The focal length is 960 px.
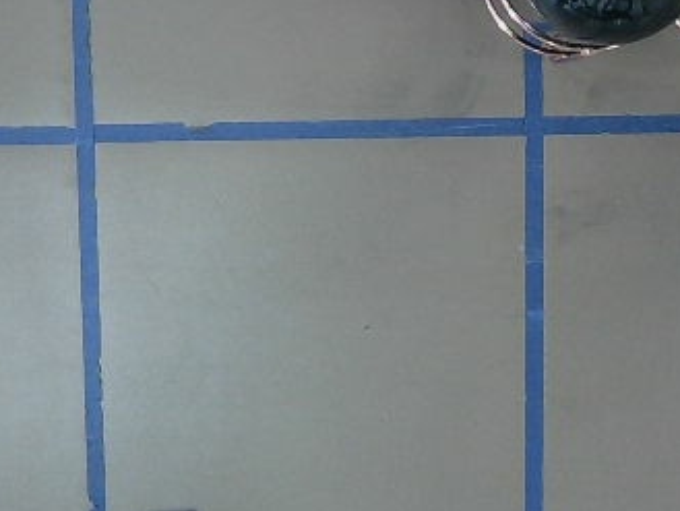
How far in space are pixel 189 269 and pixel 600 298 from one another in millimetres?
227

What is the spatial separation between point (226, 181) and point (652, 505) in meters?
0.297

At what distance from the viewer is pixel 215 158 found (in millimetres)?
530

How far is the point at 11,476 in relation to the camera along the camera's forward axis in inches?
22.35

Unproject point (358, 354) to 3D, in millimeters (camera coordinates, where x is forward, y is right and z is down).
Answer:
(539, 11, 55)

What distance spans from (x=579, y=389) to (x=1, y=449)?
325 millimetres

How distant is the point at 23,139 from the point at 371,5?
0.204 m

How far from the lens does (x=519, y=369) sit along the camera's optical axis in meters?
0.532

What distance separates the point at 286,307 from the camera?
0.539 meters

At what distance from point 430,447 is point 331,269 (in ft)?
0.373

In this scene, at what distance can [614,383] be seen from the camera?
1.736 ft

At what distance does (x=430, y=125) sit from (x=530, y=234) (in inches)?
3.19

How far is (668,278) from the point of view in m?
0.518

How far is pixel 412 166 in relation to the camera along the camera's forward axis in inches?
20.50

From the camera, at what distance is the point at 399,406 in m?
0.542

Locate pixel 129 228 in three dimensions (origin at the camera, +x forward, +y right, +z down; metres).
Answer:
(0.540, -0.115, -0.015)

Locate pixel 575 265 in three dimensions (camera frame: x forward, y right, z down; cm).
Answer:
(52.1, 12.9, 0.6)

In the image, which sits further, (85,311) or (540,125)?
(85,311)

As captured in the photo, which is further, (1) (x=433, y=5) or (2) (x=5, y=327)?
(2) (x=5, y=327)

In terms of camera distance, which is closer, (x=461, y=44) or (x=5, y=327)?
(x=461, y=44)

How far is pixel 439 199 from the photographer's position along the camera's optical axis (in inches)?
20.56
